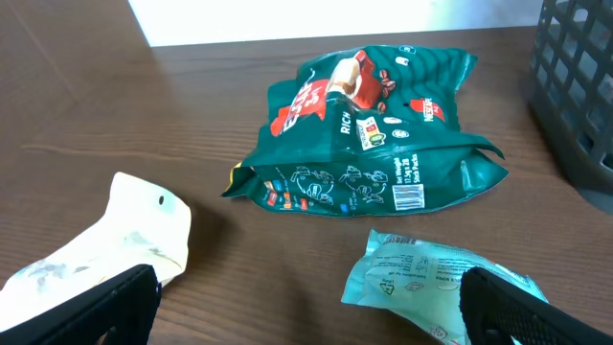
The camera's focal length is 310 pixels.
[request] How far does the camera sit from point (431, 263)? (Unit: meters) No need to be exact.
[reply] Maybe 0.19m.
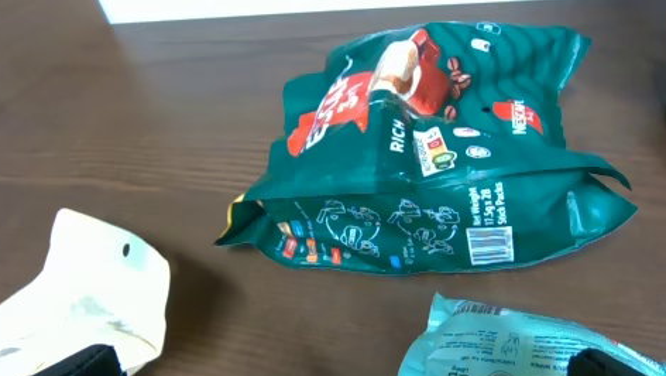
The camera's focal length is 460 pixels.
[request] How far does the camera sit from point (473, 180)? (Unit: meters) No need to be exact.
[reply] Maybe 0.23m.
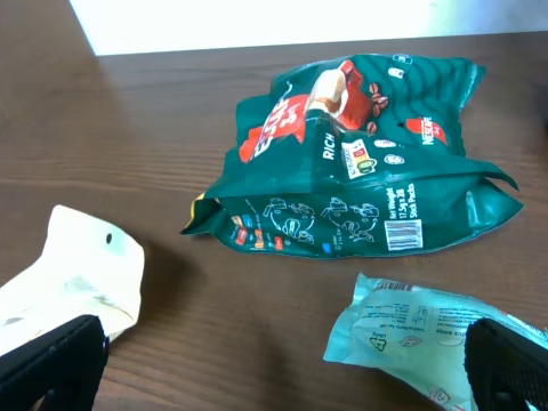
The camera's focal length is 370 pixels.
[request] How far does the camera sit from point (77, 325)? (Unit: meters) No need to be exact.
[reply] Maybe 0.09m.
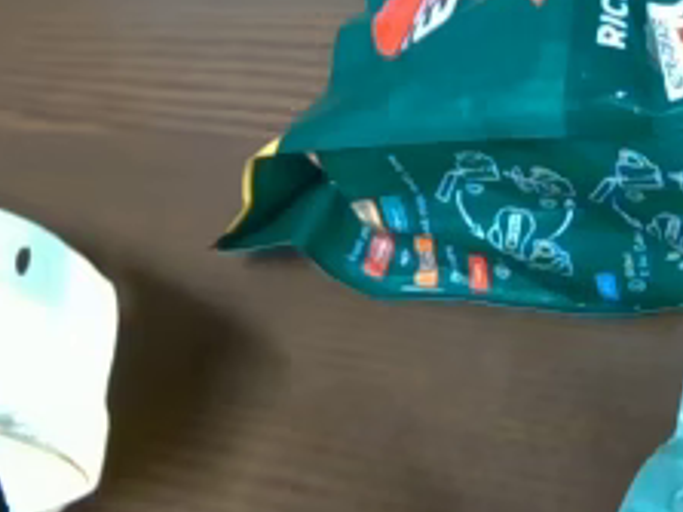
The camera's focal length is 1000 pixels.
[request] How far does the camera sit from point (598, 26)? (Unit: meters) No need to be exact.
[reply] Maybe 0.24m.
